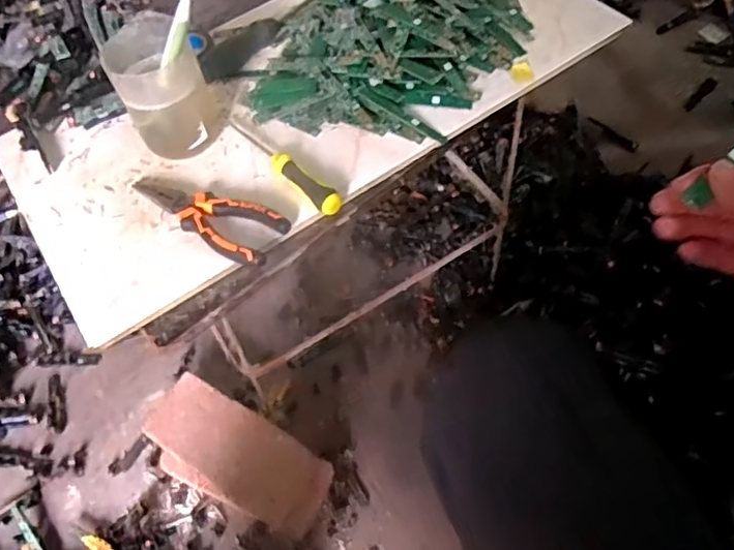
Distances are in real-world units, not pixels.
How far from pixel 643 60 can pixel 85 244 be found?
1.02 meters

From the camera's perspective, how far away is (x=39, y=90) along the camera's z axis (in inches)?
24.53

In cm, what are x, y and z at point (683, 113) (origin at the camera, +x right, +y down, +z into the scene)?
(52.9, -27.2, 107.8)

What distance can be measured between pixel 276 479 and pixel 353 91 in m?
0.47

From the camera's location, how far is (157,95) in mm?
517

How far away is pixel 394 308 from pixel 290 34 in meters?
0.45

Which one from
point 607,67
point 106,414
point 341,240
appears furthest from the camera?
point 607,67

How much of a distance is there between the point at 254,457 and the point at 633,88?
35.23 inches

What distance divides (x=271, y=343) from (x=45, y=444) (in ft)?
1.16

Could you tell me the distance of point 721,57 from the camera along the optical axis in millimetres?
1145

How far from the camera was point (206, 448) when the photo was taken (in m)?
0.78

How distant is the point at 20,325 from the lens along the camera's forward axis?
965mm

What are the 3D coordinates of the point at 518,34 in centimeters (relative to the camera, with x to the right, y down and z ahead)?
(14.8, -23.7, 62.5)

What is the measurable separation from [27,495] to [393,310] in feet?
1.88

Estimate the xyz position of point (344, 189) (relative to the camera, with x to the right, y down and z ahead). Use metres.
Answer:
(-0.020, -0.073, 0.536)

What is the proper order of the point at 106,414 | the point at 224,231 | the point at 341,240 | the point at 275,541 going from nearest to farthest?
the point at 224,231 < the point at 275,541 < the point at 106,414 < the point at 341,240

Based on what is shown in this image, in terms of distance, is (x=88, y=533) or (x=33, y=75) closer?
(x=33, y=75)

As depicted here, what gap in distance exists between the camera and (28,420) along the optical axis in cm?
90.1

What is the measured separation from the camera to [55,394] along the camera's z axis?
92.5 centimetres

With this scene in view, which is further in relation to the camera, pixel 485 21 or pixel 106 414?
pixel 106 414

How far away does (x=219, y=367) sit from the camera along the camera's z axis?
3.085 ft

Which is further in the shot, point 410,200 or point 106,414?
point 410,200

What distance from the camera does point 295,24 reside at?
25.68 inches
